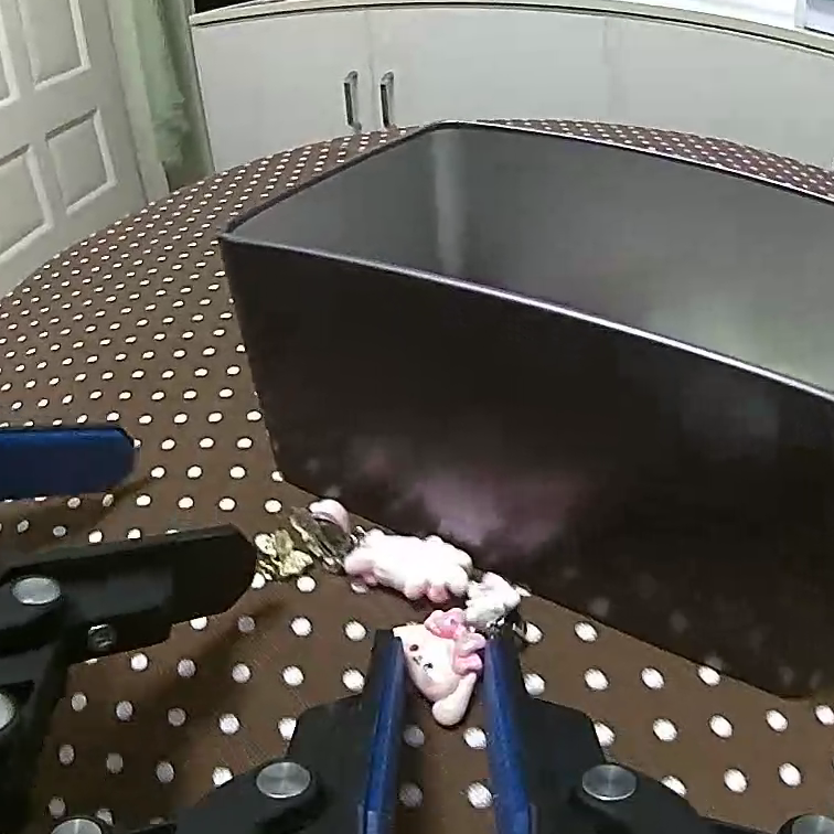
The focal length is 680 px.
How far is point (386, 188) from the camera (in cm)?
17.0
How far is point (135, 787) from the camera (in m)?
0.112
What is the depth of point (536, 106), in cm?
87.0
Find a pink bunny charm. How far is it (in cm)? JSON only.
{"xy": [444, 663], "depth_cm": 12.4}
